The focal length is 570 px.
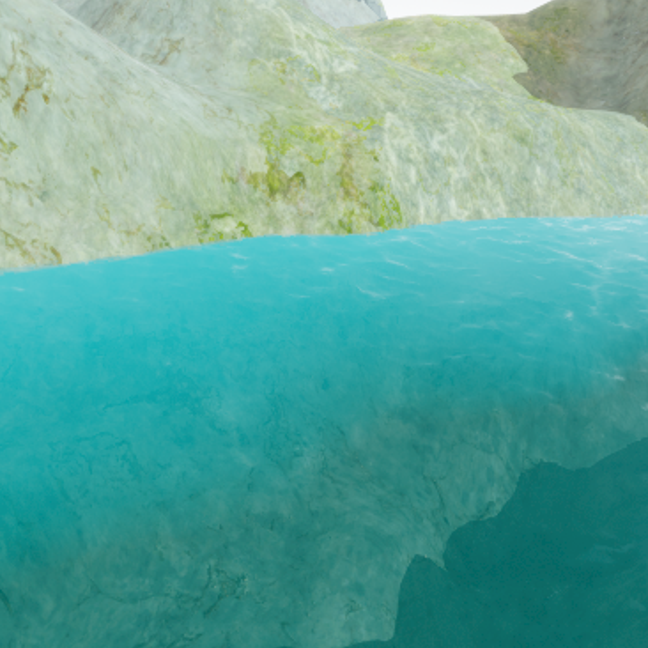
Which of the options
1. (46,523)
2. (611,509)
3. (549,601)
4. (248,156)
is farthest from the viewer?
(248,156)

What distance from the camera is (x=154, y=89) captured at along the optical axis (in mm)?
19570

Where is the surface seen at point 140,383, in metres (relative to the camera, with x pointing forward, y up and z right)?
(15.14, -1.63, -4.46)

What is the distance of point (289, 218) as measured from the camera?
20058 mm

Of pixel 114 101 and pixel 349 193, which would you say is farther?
pixel 349 193

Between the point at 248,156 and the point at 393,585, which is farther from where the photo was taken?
the point at 248,156

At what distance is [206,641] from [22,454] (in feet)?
18.5

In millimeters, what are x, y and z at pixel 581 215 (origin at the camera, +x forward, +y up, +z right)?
(23963, 4629, 11162)

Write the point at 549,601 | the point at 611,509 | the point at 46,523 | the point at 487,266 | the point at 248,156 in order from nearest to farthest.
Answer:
the point at 46,523 < the point at 549,601 < the point at 611,509 < the point at 248,156 < the point at 487,266

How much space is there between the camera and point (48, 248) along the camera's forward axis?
54.9 ft

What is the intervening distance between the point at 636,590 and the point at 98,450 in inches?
548

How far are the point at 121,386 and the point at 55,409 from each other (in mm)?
1487

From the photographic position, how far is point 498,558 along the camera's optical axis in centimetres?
1690

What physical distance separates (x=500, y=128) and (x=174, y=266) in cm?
1497

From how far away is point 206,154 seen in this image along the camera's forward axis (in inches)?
769

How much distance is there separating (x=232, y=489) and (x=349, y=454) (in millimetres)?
3637

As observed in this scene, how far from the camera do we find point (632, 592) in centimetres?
1312

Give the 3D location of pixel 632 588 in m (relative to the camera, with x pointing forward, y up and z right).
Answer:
(13.18, -7.06, 8.25)

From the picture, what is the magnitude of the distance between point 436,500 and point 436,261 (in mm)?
8990

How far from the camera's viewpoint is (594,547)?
16517mm

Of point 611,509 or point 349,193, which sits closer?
point 611,509

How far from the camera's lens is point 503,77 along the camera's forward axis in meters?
34.0

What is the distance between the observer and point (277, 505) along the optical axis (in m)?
14.3
